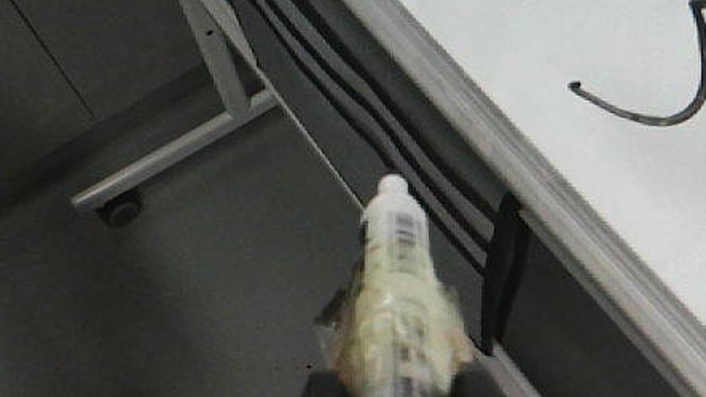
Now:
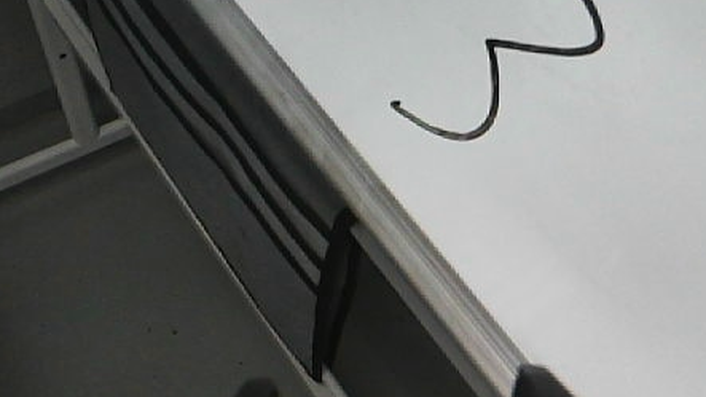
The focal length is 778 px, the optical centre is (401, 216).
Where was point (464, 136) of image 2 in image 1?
[666, 120]
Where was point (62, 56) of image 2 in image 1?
[209, 33]
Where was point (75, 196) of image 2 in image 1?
[233, 167]
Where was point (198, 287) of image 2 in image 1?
[356, 249]
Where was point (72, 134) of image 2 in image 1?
[225, 107]
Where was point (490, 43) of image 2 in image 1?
[695, 5]
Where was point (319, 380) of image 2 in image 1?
[489, 353]
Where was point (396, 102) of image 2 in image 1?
[575, 84]
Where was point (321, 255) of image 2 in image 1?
[486, 238]
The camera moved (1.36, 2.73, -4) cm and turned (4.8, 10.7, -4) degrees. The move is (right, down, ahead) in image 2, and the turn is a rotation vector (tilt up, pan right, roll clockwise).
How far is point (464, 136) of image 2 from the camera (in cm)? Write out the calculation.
In image 1: (666, 120)
Lens distortion: small
Corrected for the turn = (666, 120) rotated by (-4.8, -10.7, 4) degrees = (514, 201)
Shift in y = 201 − 136 = 65 px
Pixels from centre = 201 − 216 = -15 px
Depth = (focal length × move down − pixels from centre × move ahead) ÷ shift = (778 × 2.73 − (-15) × (-4)) ÷ 65 = (2123.94 − 60) ÷ 65 = 2063.94 ÷ 65 = 31.8 cm
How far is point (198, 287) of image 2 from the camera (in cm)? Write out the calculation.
In image 1: (356, 249)
Lens distortion: small
Corrected for the turn = (356, 249) rotated by (-4.8, -10.7, 4) degrees = (201, 308)
Shift in y = 308 − 287 = 21 px
Pixels from centre = 308 − 216 = 92 px
Depth = (focal length × move down − pixels from centre × move ahead) ÷ shift = (778 × 2.73 − 92 × (-4)) ÷ 21 = (2123.94 − (-368)) ÷ 21 = 2491.94 ÷ 21 = 118.7 cm
